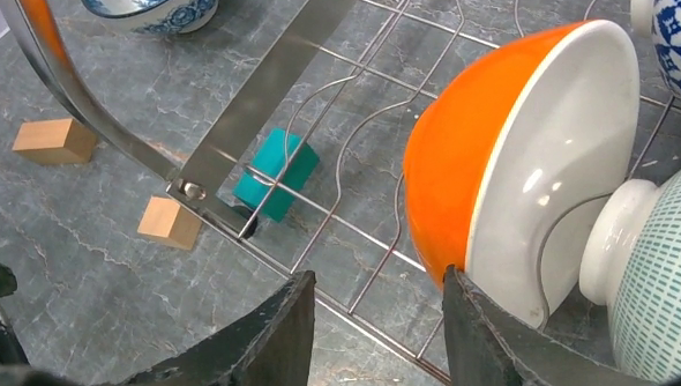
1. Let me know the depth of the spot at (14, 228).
398 mm
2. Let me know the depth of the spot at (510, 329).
93 mm
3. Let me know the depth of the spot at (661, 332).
124 mm
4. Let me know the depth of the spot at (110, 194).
379 mm
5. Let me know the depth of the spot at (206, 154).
270 mm
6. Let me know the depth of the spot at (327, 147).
331 mm
